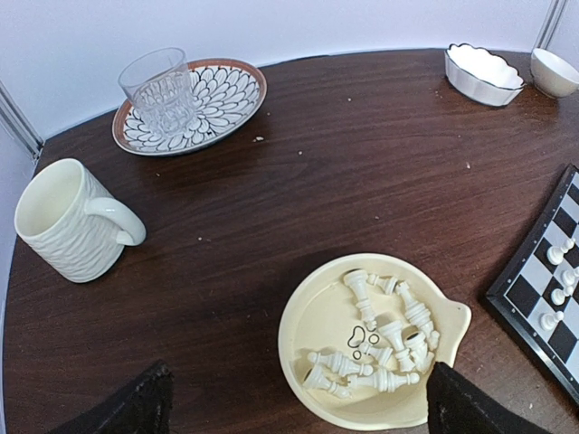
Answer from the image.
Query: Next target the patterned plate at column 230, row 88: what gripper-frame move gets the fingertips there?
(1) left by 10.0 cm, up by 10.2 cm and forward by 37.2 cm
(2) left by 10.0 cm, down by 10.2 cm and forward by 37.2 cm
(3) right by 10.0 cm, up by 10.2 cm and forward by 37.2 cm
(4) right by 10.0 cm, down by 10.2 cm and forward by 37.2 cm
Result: 1
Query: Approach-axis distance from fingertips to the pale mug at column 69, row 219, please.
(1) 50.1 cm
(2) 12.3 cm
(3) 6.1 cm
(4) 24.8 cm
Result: 2
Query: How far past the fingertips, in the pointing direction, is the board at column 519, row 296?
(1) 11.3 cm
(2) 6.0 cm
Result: 1
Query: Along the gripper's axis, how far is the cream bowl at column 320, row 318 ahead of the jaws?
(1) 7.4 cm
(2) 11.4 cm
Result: 2
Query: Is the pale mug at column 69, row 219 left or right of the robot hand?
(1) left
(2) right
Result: 1
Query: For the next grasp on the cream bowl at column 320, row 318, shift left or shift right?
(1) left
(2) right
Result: 2
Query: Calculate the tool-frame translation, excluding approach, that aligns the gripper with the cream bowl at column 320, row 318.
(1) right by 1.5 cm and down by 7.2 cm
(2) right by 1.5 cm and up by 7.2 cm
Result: 1
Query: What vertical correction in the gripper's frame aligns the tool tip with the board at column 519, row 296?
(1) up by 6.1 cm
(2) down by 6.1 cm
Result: 2
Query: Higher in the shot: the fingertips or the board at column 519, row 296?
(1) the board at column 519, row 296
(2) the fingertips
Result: 1
